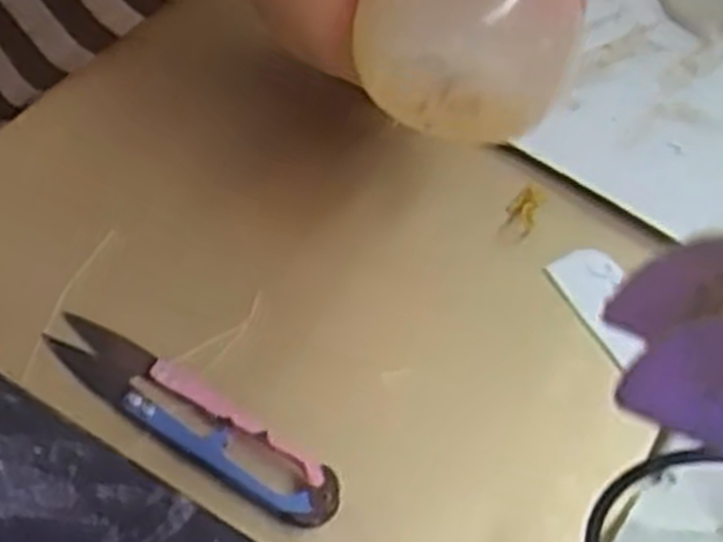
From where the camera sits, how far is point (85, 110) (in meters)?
0.360

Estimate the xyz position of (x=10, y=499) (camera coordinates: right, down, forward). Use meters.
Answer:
(-0.089, 0.057, 0.260)

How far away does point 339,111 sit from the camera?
0.386 metres

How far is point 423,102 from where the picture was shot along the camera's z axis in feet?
0.998

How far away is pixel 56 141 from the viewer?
353mm

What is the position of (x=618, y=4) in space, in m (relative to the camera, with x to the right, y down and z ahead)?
(0.112, -0.117, 0.444)

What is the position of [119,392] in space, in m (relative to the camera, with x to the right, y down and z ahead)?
(-0.072, 0.036, 0.303)

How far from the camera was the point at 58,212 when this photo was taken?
13.61 inches

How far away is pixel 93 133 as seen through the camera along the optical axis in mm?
360

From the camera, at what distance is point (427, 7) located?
0.292 meters

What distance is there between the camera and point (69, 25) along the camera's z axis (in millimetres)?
490

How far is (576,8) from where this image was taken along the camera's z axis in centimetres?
28.7

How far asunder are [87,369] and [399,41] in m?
0.136
